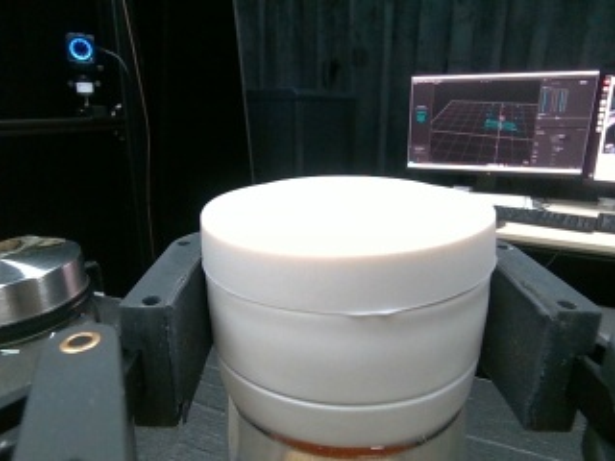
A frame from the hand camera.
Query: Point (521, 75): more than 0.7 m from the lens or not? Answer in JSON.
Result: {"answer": true}
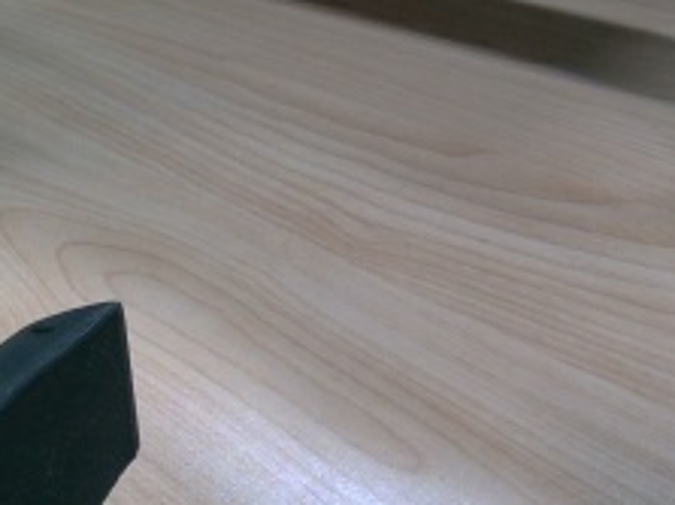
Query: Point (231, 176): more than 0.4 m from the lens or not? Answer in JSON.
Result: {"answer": false}
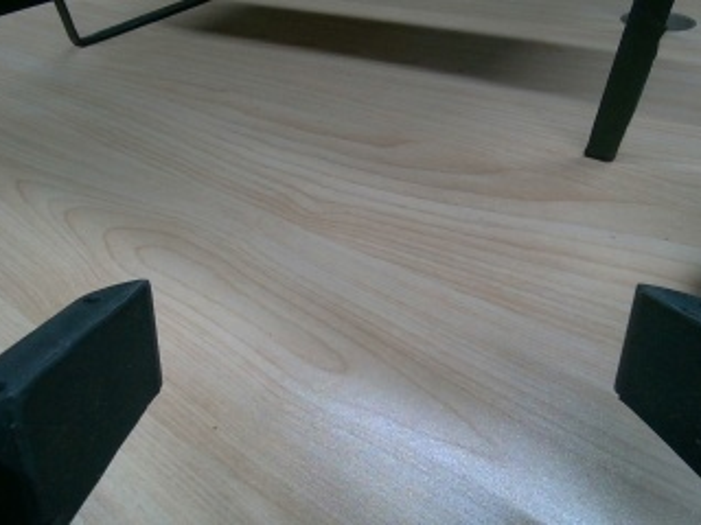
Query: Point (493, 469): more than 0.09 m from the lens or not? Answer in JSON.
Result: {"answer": true}
